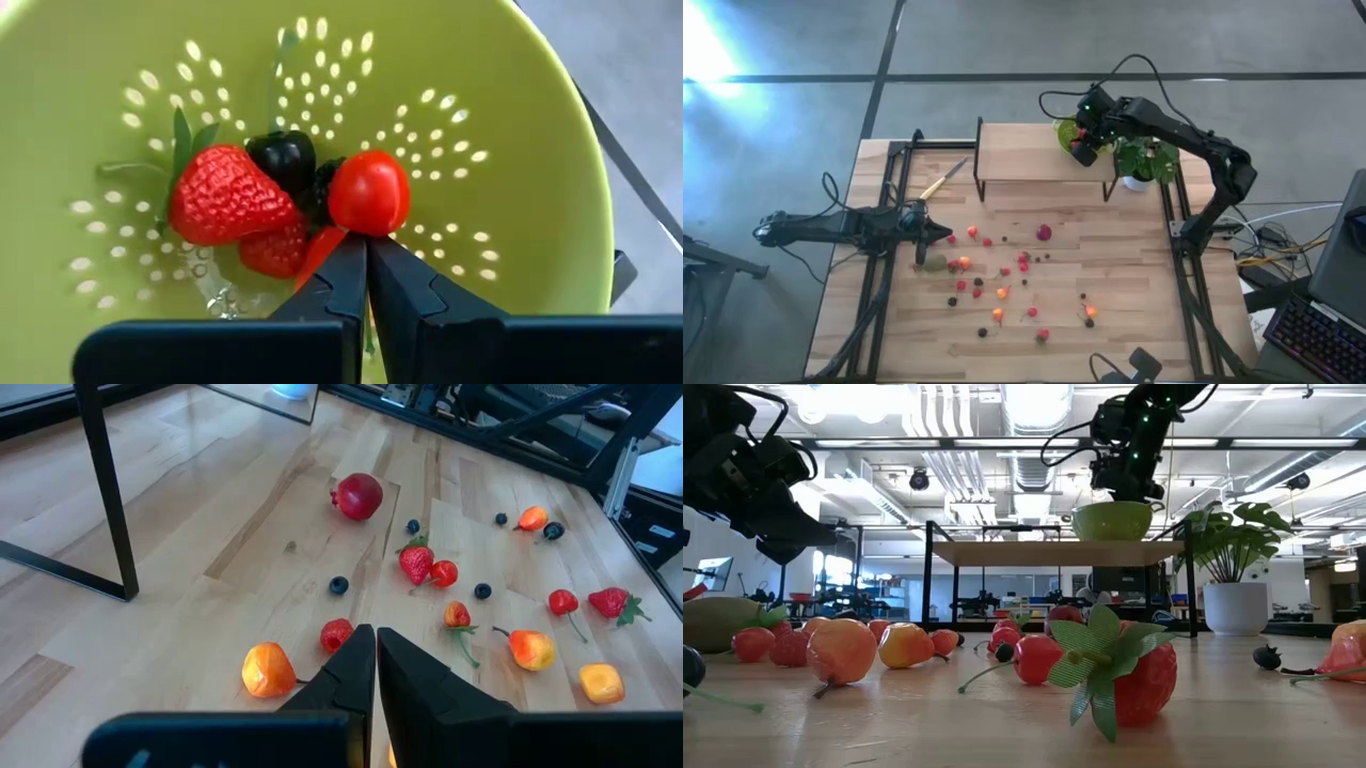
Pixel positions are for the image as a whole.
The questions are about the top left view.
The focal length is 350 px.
will need to grip the strawberry at column 223, row 197, how wide is it
Give it in centimeters.
Answer:
3.1 cm
Work out how far the strawberry at column 223, row 197 is from the round red fruit at column 367, row 192. Give it in centimeters.
Answer:
4.1 cm
From where this photo was taken, how far away is the round red fruit at column 367, row 192? Give it in centimeters.
Answer:
10.0 cm
